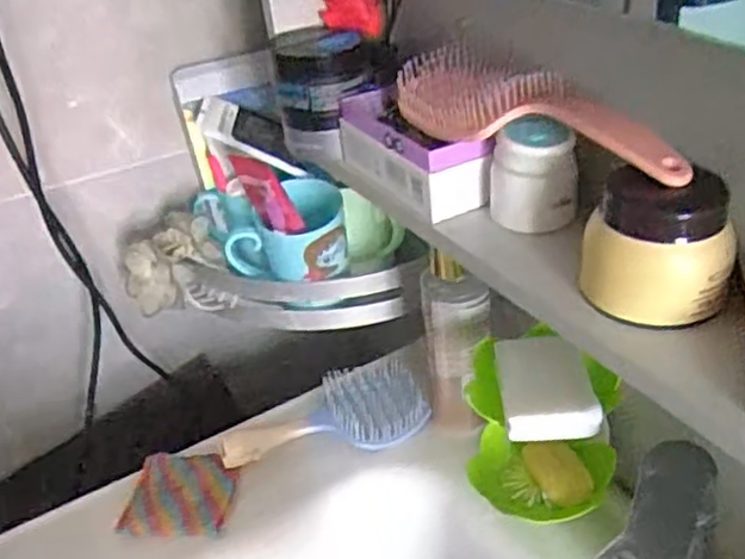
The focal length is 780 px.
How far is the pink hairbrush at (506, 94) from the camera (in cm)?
48.8
